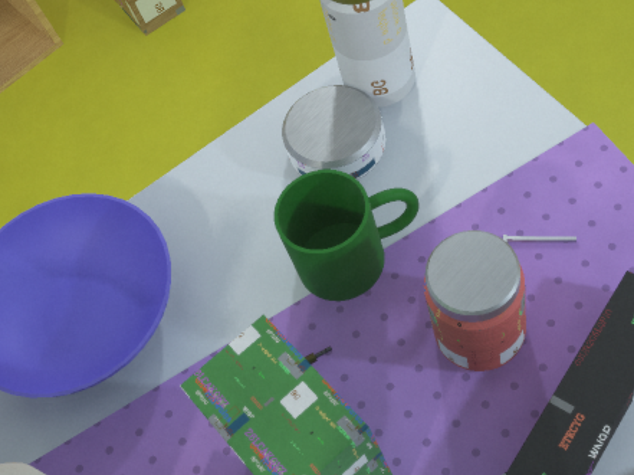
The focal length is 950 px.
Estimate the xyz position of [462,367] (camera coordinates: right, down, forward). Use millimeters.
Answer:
(107, 96, 697)

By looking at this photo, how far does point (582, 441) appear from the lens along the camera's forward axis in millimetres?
621

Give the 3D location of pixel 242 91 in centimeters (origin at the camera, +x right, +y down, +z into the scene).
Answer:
(-15.2, -29.9, 195.4)

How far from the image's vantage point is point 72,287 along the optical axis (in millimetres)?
803

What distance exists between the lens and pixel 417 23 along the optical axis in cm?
87.2

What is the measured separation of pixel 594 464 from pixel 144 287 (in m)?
0.378

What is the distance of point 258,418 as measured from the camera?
1.805 feet

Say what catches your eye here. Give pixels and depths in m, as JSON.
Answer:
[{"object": "bowl", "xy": [63, 295], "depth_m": 0.801}, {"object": "box", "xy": [582, 413], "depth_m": 0.629}, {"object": "mug", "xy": [329, 222], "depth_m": 0.777}]

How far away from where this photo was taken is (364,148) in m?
0.776

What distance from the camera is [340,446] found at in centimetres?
53.2

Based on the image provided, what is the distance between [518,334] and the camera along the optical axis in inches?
26.29

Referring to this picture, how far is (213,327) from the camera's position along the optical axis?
763 mm

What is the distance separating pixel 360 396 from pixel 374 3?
0.297 meters

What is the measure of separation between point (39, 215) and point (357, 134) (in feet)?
0.890
